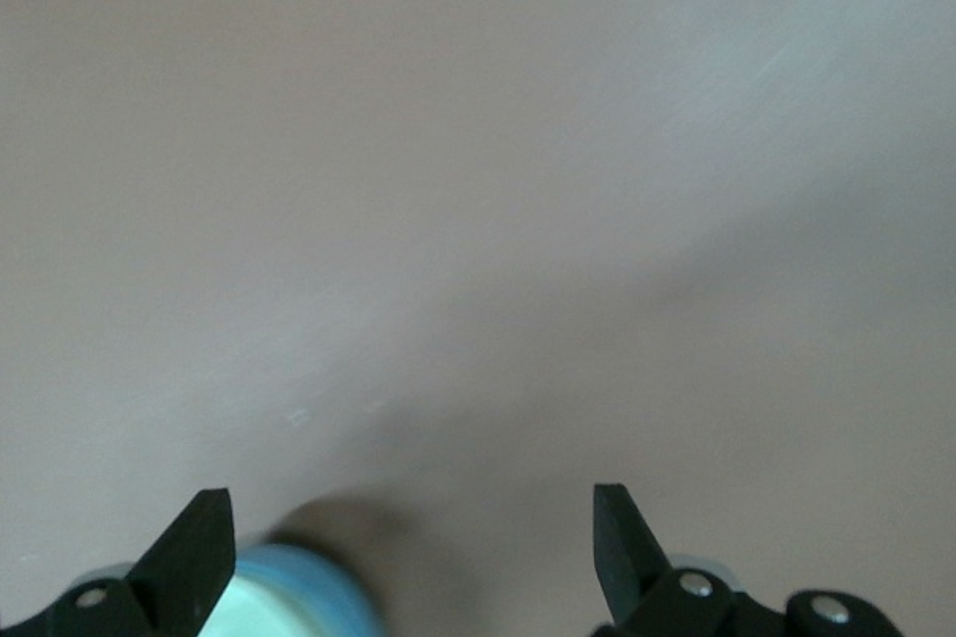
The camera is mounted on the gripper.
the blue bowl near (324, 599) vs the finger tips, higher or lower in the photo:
lower
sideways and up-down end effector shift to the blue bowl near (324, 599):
left 53 mm, down 119 mm
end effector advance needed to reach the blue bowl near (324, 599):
129 mm
